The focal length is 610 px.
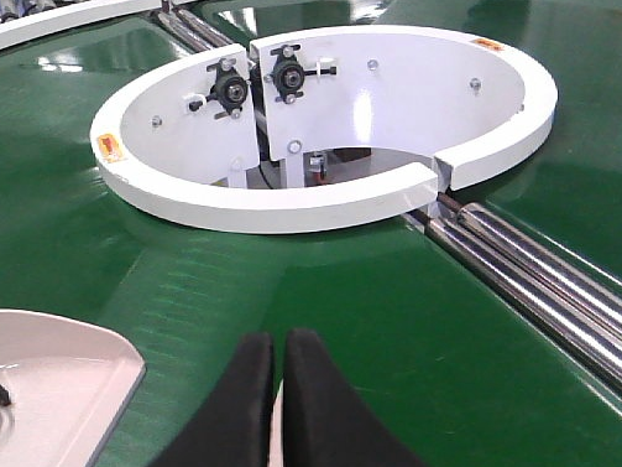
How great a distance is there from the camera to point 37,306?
58.6 centimetres

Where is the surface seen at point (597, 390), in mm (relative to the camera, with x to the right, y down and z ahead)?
(210, 115, 468)

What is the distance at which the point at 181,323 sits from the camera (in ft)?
1.814

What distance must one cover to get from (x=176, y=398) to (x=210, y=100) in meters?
0.681

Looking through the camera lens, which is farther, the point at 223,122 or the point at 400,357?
the point at 223,122

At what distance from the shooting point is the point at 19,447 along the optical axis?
1.481 feet

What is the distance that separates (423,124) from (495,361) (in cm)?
69.5

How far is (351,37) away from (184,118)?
0.340m

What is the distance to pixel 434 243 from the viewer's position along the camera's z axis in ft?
2.087

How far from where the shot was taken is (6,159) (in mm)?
857

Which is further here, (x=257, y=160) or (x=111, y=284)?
(x=257, y=160)

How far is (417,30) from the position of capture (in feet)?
3.562

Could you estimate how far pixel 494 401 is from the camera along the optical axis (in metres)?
0.464

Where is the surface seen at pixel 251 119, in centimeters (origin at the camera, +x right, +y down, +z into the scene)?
(-11.0, -21.2, 112.6)

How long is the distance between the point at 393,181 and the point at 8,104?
0.732 meters

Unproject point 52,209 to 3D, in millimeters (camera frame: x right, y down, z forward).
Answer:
(-315, -29, 732)

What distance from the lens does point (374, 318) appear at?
0.544m

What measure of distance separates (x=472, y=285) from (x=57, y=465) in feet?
1.236

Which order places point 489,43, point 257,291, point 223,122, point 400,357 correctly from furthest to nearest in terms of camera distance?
1. point 223,122
2. point 489,43
3. point 257,291
4. point 400,357

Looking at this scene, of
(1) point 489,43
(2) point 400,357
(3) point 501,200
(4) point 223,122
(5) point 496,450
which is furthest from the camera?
(4) point 223,122

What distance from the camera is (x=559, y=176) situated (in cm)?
72.6

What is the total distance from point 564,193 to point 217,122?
2.006 feet

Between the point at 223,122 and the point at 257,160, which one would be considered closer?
the point at 223,122
